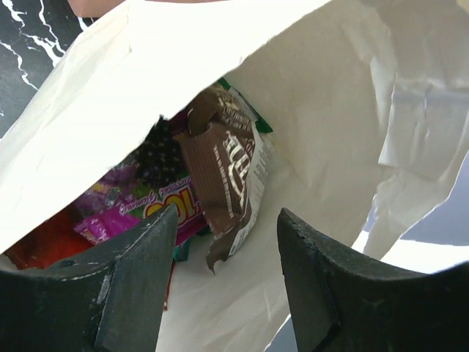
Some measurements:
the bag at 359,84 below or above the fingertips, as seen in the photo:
Above
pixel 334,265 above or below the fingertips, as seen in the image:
Below
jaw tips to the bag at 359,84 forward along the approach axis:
0.083 meters
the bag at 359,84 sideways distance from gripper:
Right by 0.085 meters
